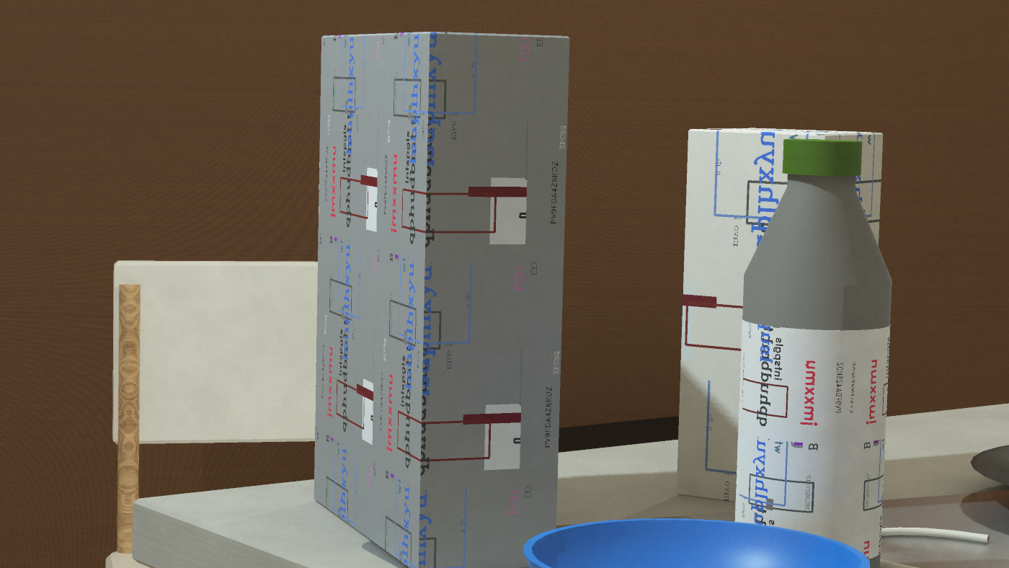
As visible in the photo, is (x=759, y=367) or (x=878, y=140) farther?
(x=878, y=140)

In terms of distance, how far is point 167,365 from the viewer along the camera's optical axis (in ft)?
9.343

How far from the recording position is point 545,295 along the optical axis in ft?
2.764

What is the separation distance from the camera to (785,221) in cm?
81.3

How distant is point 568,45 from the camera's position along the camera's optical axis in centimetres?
83.5

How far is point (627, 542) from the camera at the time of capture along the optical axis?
0.802m

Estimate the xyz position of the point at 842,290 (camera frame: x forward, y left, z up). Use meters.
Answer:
(0.798, -0.126, -0.002)

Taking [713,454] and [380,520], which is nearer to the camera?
[380,520]

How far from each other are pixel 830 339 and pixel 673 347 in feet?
9.700

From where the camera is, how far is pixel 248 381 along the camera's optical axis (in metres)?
2.875

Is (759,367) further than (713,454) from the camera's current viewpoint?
No

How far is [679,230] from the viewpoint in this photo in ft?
12.241

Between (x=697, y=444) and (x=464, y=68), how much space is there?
0.265 meters

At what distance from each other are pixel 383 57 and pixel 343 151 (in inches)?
2.74

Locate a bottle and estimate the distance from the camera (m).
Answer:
(816,357), 0.801 m

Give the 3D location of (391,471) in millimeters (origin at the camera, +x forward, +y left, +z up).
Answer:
(866, 46, -76)

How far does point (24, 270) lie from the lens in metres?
3.480

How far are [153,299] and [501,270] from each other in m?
2.054
